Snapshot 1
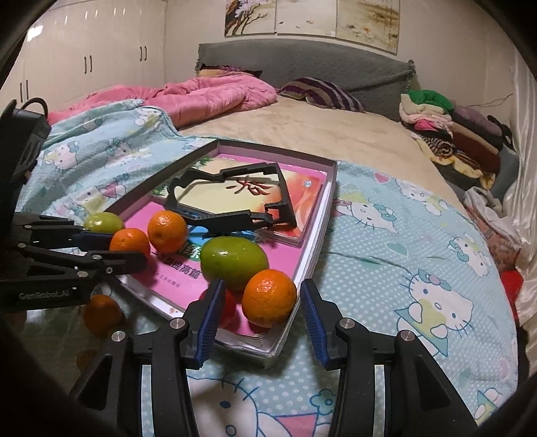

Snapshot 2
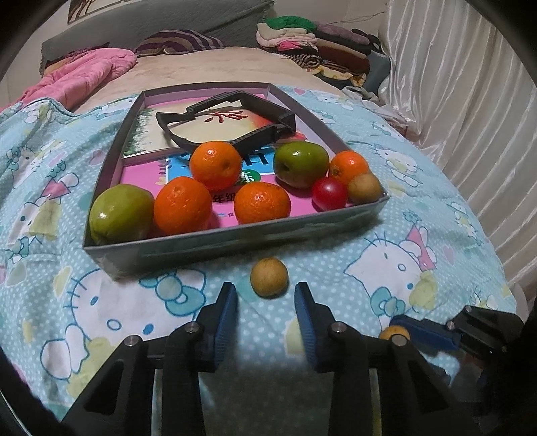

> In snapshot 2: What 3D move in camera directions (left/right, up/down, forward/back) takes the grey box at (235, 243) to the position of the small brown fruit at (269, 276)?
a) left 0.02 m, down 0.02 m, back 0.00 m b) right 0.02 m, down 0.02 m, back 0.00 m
b)
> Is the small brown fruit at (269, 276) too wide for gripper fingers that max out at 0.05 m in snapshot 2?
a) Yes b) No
b)
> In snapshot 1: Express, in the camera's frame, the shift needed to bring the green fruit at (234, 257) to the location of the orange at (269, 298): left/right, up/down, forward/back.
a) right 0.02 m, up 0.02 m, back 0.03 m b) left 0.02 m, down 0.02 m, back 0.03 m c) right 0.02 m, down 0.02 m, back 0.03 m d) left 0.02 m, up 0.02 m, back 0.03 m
c)
